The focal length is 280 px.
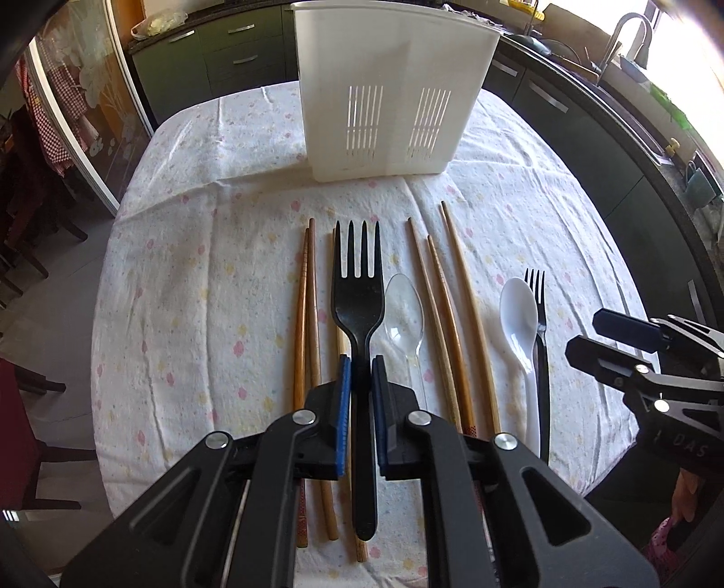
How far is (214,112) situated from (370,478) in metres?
0.452

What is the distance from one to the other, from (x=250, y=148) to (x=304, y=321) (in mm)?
213

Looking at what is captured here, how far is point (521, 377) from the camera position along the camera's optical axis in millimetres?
178

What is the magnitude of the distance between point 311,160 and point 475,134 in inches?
9.20

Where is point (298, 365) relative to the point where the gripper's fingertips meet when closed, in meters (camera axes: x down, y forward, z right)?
(0.009, 0.039, -0.038)

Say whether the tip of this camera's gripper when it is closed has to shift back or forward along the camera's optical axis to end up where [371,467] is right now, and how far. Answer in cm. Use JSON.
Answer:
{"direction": "back", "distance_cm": 4.2}

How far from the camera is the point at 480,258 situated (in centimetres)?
21.6

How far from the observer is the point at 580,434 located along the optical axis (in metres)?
0.158

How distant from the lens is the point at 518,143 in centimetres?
30.2

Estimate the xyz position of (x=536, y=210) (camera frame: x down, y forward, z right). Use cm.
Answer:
(-9.4, 25.1, 19.3)

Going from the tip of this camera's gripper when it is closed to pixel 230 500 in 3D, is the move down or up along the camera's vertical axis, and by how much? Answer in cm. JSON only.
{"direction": "down", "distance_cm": 2.0}

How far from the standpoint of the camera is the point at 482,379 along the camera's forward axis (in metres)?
0.175

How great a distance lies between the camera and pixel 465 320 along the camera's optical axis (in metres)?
0.194

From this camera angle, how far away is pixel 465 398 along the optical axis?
0.167m

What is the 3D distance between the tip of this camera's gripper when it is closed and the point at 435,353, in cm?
7.3

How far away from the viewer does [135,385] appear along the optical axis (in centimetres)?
15.4

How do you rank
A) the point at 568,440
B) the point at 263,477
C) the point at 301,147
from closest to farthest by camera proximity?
the point at 263,477 < the point at 568,440 < the point at 301,147

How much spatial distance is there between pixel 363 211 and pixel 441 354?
0.130 meters

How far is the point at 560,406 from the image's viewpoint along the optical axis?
6.63 inches

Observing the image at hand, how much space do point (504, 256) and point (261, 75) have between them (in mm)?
1853

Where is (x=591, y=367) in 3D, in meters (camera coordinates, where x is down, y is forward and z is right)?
(0.038, 0.108, 0.125)

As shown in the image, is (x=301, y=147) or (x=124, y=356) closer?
(x=124, y=356)

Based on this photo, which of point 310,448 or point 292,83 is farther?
point 292,83

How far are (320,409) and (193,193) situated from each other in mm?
249

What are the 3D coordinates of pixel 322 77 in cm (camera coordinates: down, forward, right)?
(-14.3, 14.0, -2.4)

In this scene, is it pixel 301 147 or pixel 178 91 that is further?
pixel 178 91

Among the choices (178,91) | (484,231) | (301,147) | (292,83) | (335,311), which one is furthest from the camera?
(178,91)
